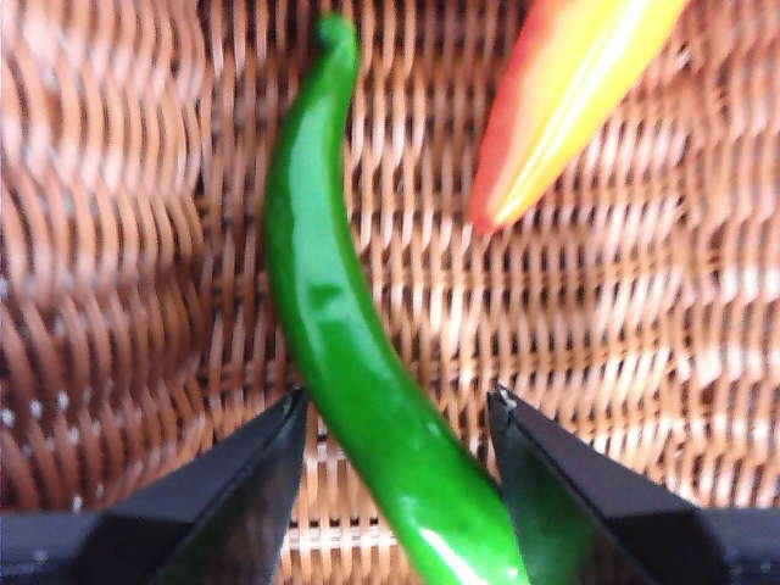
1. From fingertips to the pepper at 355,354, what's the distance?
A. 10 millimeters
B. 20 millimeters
B. 20 millimeters
